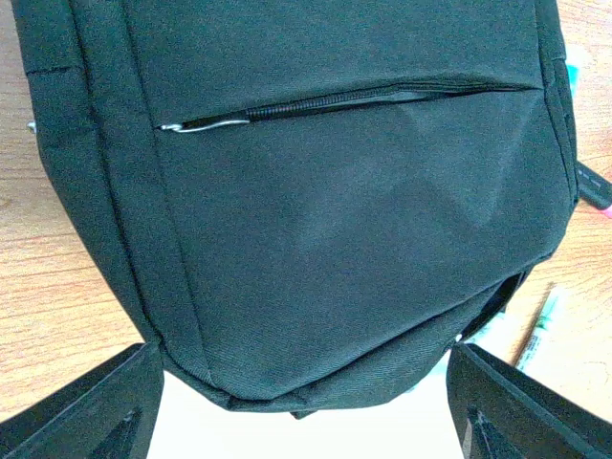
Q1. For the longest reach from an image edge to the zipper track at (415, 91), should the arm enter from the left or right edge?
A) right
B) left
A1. B

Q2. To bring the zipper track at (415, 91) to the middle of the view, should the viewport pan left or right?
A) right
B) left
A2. A

